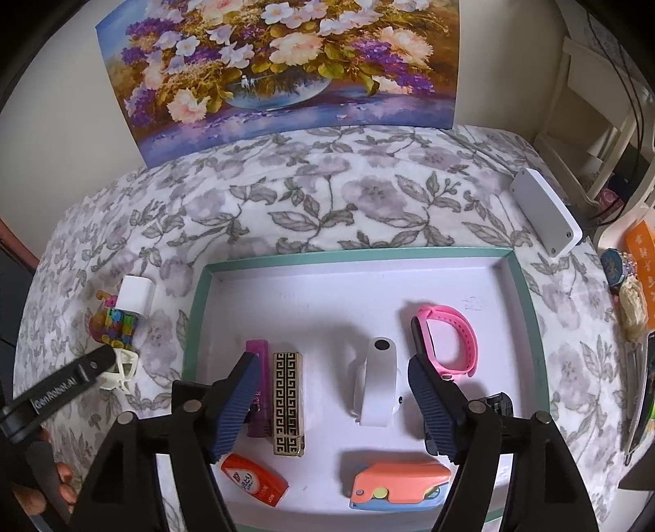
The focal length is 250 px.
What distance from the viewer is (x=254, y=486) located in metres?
0.134

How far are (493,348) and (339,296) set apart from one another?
145 mm

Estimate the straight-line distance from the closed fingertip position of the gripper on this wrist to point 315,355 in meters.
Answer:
0.070

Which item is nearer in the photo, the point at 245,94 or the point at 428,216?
the point at 428,216

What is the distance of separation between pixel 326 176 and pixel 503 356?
27.2 cm

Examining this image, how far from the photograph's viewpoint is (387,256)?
20.5cm

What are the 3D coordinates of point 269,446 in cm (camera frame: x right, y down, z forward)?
(-4.8, 12.4, 16.5)

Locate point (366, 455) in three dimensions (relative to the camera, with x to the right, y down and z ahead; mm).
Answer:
(26, 125, 157)

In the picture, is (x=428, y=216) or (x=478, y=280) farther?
(x=428, y=216)

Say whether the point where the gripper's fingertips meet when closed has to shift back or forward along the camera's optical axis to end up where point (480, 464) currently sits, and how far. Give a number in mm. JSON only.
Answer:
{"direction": "back", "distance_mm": 85}

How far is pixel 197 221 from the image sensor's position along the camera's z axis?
0.278m

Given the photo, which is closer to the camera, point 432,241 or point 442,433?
point 442,433

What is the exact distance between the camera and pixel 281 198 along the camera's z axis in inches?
10.88

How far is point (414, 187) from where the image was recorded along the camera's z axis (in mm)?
267

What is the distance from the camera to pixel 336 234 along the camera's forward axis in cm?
24.6

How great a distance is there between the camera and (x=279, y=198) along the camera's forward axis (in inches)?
10.92

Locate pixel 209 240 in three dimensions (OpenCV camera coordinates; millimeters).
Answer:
(-138, -55, 257)

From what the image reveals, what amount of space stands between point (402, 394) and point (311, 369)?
74 millimetres

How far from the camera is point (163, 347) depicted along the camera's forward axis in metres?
0.211

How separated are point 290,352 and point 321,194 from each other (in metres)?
0.181

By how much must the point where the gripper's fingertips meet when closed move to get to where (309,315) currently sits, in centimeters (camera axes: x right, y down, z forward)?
(-2.0, -1.4, 8.1)

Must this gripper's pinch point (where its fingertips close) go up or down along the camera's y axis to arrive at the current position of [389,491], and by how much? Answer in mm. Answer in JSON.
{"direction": "down", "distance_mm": 101}

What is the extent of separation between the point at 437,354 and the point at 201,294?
8.17 inches

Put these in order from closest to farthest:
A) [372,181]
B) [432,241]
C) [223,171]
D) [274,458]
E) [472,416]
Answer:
[472,416] → [274,458] → [432,241] → [372,181] → [223,171]

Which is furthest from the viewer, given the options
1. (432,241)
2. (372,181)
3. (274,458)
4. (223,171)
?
(223,171)

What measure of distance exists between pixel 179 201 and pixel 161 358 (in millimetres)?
225

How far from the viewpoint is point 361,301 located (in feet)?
0.692
